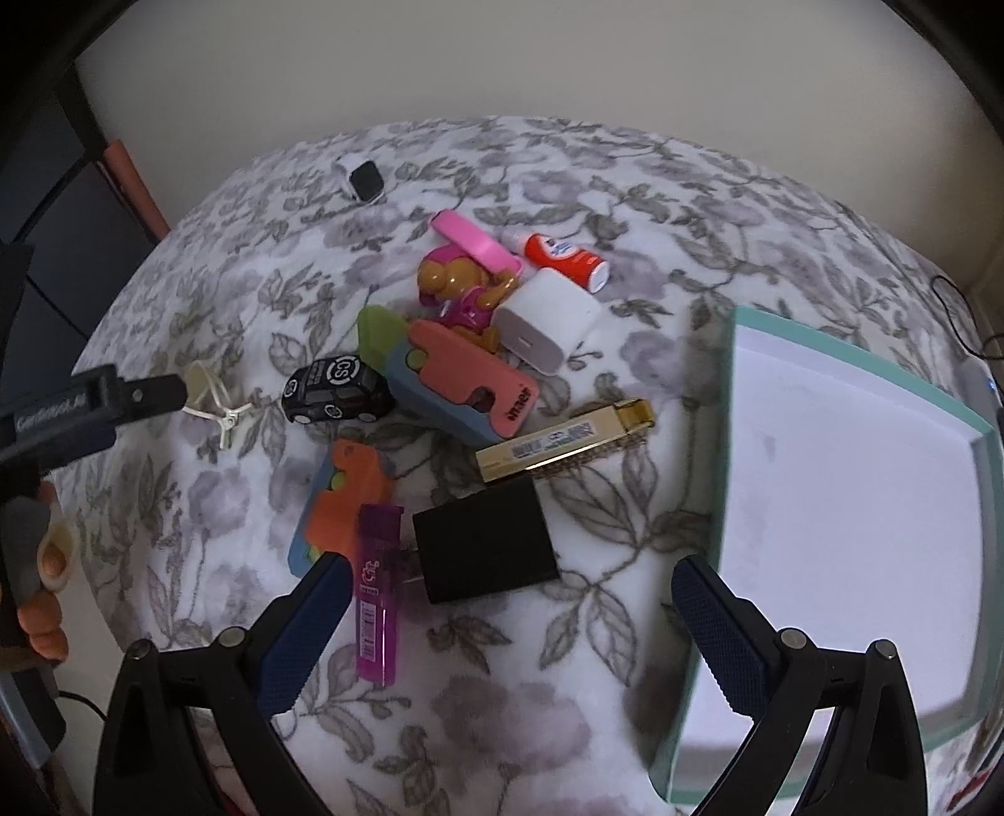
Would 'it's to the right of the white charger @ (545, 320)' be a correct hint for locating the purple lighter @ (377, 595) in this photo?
No

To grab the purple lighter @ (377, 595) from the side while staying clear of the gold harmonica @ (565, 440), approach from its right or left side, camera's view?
Left

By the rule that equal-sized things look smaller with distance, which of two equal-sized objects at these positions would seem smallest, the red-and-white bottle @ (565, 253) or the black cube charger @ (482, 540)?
The red-and-white bottle

